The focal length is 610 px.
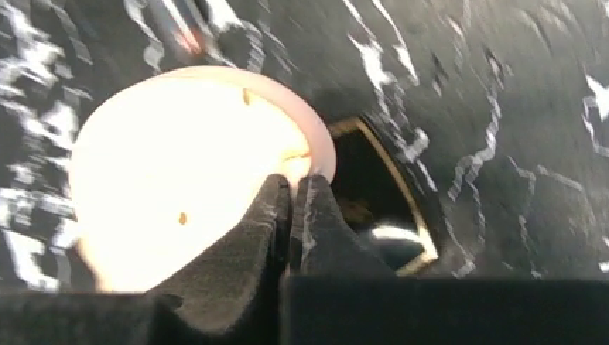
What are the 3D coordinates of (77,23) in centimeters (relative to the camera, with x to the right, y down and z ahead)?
(-10.5, -6.9, 28.1)

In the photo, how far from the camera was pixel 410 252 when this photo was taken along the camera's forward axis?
0.747 ft

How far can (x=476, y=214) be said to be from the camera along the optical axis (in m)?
0.24

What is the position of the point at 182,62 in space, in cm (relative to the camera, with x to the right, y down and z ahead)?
(-5.3, -4.8, 26.7)

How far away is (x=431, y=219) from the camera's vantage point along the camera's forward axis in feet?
0.80

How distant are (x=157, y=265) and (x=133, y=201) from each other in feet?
0.06

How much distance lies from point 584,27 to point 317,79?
0.339ft

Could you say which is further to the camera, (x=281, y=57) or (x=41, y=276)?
(x=41, y=276)

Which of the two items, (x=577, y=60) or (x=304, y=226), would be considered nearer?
(x=304, y=226)

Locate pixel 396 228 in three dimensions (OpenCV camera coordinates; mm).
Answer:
(34, 20, 228)

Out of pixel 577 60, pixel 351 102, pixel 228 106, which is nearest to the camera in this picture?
pixel 228 106

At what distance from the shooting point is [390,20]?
0.771ft

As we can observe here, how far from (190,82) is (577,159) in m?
0.15

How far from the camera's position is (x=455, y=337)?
0.03 m

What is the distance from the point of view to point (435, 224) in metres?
0.24

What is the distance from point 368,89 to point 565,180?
3.24 inches

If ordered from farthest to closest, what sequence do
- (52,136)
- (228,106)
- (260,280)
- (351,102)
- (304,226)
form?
(52,136)
(351,102)
(228,106)
(304,226)
(260,280)

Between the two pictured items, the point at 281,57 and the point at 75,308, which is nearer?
the point at 75,308

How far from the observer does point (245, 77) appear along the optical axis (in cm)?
15.5

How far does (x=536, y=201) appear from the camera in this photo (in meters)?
0.23

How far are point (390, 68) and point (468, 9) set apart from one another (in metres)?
0.04

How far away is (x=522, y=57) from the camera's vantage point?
0.22 m

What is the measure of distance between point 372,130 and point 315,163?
86mm
